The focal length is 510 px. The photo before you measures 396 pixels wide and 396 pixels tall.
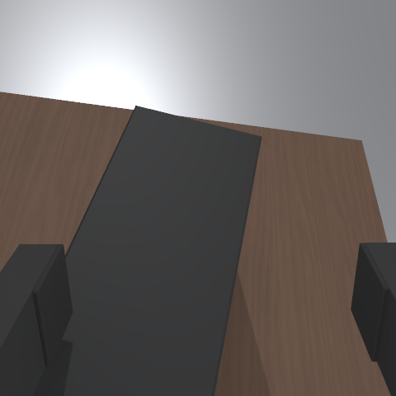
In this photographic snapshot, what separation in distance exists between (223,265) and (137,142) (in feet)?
0.197

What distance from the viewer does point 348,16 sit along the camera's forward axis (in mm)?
432

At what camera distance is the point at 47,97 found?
31.2 cm

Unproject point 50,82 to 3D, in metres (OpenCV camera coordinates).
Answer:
(-0.090, -0.071, 0.321)

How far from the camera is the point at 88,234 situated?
162 millimetres

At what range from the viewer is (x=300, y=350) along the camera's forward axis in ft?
0.738

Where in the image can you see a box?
[155,261]

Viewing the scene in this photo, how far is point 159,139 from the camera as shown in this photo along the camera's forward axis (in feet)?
0.635

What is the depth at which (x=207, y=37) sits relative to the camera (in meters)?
0.379

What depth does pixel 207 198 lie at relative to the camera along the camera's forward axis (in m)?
0.178

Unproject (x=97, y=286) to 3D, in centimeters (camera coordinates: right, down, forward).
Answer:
(-2.9, 2.6, 15.0)

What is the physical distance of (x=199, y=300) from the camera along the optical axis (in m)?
0.151

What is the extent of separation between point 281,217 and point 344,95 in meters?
0.131
